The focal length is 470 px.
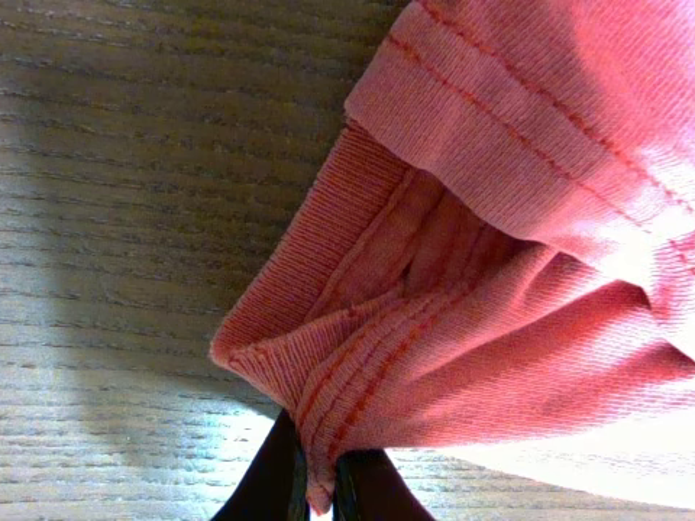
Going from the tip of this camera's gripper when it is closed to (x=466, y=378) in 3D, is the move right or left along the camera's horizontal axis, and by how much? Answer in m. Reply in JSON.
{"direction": "right", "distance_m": 0.028}

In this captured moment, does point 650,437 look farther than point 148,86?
Yes

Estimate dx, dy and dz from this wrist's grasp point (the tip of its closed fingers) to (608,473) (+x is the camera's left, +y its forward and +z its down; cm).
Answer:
(-6.7, 1.6, 1.5)

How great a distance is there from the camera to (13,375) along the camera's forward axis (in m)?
0.084

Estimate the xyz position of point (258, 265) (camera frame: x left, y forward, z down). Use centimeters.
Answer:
(1.7, 8.6, 0.1)

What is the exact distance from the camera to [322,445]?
0.082m

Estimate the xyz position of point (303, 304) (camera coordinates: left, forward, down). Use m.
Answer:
(0.008, 0.086, 0.008)

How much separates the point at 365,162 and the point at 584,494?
10.5 cm

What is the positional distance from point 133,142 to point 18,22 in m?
0.023

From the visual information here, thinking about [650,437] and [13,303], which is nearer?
[13,303]

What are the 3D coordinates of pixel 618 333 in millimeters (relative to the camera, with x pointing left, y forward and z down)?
(-50, 90, 14)

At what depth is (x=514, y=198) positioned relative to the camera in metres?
0.077

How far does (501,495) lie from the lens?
0.389 ft

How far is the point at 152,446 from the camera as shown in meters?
0.095

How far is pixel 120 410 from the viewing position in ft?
0.297

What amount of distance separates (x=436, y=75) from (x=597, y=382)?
2.57 inches

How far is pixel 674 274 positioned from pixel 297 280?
2.57 inches

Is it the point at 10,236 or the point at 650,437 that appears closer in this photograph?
the point at 10,236

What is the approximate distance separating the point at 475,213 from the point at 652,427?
0.206 feet

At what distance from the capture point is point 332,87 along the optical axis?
0.257ft

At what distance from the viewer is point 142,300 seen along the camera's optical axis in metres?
0.084

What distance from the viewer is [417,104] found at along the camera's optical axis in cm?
7.5

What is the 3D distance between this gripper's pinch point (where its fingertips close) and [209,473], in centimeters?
2.7
